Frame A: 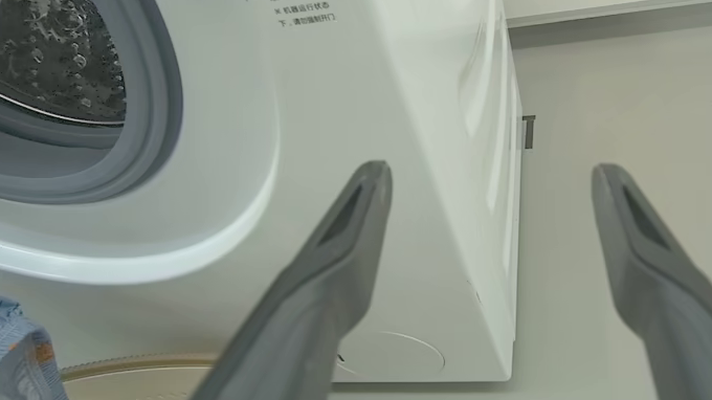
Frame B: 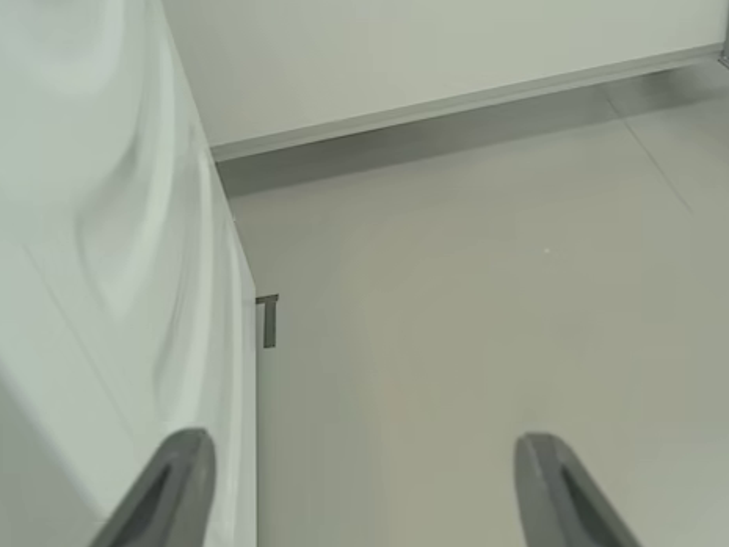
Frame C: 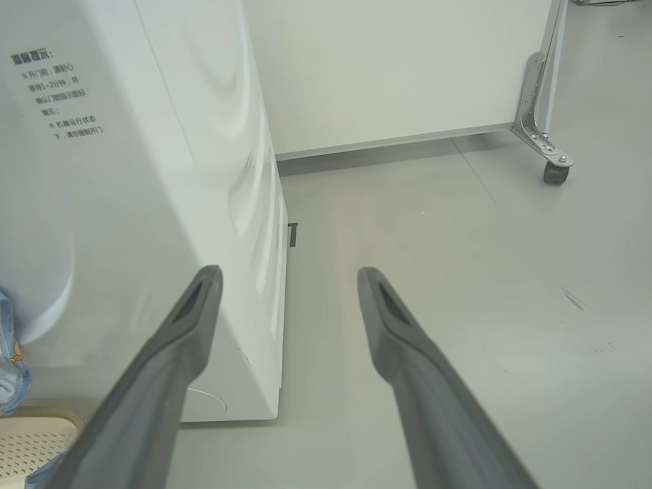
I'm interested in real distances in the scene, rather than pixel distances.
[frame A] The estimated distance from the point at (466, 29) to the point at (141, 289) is 337mm.
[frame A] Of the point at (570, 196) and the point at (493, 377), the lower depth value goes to the point at (493, 377).
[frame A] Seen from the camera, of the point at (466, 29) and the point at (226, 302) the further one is the point at (226, 302).
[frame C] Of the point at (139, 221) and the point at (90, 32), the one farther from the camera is the point at (139, 221).
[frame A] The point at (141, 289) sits 473mm from the camera.
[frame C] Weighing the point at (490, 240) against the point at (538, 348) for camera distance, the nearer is the point at (538, 348).
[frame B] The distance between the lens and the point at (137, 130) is 452mm.
